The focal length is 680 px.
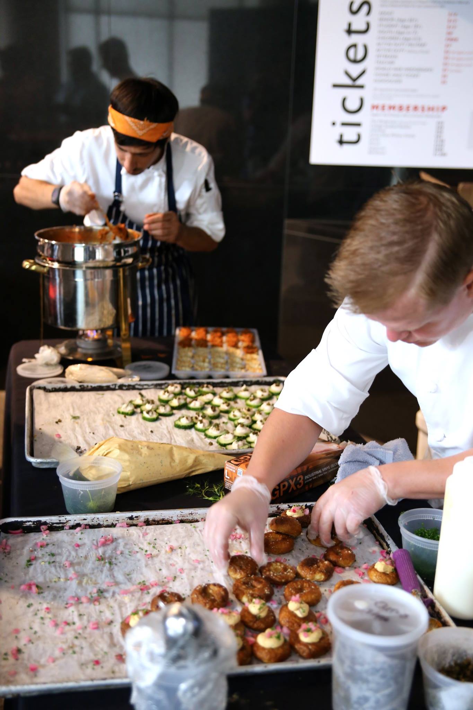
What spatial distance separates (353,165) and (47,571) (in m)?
3.74

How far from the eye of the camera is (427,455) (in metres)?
1.99

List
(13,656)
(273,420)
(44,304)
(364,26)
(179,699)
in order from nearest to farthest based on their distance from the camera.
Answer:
(179,699), (13,656), (273,420), (44,304), (364,26)

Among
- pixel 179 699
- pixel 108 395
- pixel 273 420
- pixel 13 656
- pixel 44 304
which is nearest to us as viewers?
pixel 179 699

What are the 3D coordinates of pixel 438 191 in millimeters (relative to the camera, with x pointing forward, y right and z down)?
(1231, 368, -297)

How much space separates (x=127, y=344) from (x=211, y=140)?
2307 millimetres

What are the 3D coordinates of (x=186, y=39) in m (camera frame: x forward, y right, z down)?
(4.29, -0.32, -2.00)

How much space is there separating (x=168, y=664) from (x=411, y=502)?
99 cm

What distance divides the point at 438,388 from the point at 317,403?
0.98 ft

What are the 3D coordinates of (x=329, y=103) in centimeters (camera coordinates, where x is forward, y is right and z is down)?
(432, 60, -161)

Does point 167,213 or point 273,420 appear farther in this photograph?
point 167,213

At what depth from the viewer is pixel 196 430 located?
206cm

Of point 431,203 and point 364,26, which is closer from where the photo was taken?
point 431,203

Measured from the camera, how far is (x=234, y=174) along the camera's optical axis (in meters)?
4.59

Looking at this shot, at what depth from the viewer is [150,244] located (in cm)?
321

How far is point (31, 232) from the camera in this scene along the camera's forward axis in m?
4.53

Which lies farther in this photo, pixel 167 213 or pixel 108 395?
pixel 167 213

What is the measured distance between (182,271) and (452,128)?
7.14 ft

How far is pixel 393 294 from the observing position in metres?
1.21

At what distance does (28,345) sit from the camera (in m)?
2.91

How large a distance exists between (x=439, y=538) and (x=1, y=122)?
3967 millimetres

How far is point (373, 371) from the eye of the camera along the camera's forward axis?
1754mm

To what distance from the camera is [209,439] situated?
6.61 feet
